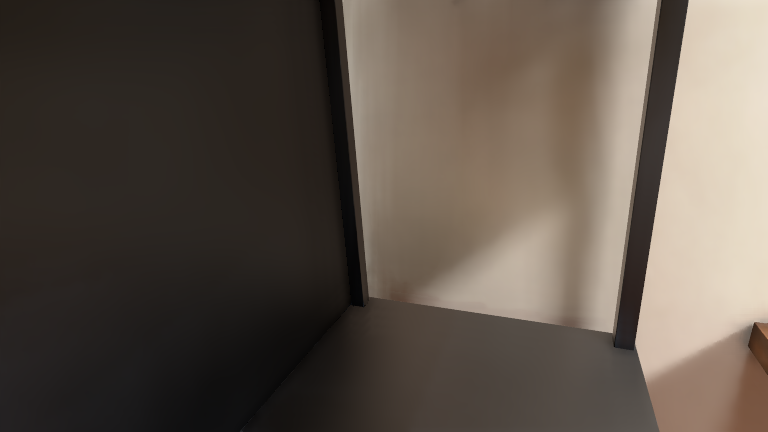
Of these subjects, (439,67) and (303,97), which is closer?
(303,97)

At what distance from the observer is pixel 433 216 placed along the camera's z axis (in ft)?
2.759

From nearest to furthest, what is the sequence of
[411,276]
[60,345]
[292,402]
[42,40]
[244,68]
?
[42,40] → [60,345] → [244,68] → [292,402] → [411,276]

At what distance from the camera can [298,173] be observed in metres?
0.672

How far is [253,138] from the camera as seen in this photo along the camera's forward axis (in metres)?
0.565

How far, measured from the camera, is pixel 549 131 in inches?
27.81

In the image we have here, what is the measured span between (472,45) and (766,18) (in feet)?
1.320

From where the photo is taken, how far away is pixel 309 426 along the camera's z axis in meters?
0.575

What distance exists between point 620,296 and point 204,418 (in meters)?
0.644

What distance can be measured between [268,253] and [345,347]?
247 millimetres

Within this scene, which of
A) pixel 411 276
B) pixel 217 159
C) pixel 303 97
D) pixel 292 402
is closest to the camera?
pixel 217 159

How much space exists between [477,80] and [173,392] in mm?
657

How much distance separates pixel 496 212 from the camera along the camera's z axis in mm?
788

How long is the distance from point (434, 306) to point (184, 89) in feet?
2.012

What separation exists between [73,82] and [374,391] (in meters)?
0.542

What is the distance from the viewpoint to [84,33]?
0.356 meters

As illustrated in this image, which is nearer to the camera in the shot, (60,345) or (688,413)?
(60,345)

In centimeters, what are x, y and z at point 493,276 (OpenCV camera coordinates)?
(22.6, 12.5, 83.4)

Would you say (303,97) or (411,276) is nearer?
(303,97)

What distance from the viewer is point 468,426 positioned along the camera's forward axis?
0.557 metres

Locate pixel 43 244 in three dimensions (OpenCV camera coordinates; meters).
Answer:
(-0.283, 0.024, 0.337)

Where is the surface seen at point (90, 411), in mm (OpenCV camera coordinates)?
(-276, 184, 381)

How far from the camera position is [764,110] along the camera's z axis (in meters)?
0.590
